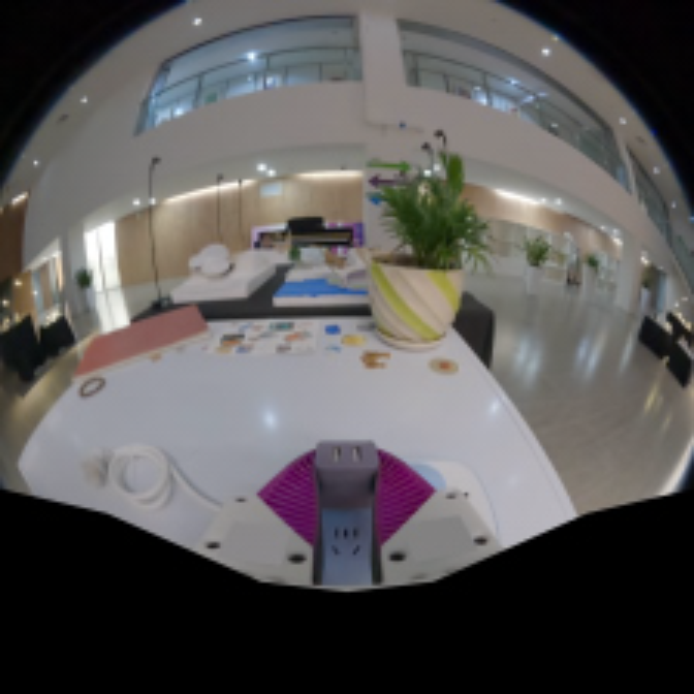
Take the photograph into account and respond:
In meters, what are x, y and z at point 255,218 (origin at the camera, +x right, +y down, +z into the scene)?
(-1.923, -2.674, 5.021)

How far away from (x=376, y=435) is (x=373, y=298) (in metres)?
0.258

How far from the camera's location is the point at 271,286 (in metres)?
1.020

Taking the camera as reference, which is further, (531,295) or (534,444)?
(531,295)

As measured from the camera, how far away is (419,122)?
2614mm

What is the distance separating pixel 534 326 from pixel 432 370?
10.782 feet

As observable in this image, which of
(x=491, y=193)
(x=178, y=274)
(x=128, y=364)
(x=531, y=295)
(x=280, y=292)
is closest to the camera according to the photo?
(x=128, y=364)

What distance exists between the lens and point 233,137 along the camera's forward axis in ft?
9.006

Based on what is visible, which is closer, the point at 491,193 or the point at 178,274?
the point at 491,193

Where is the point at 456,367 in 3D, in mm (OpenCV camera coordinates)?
(185, 36, 431)

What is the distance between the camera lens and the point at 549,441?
120.9 cm

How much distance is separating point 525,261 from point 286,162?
5.478 m

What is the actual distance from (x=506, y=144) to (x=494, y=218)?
2.392 m

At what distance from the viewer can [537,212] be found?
4.551m

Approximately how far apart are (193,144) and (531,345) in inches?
209.48

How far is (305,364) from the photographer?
1.455ft

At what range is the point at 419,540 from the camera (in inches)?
2.70

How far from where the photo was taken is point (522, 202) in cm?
452.9

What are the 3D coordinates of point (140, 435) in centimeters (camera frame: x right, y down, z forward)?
(-27.2, 11.8, 26.2)

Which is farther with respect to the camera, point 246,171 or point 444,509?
point 246,171

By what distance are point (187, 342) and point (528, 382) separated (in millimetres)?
2213

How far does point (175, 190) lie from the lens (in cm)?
401.7

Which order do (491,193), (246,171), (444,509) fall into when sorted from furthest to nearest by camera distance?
(491,193) → (246,171) → (444,509)
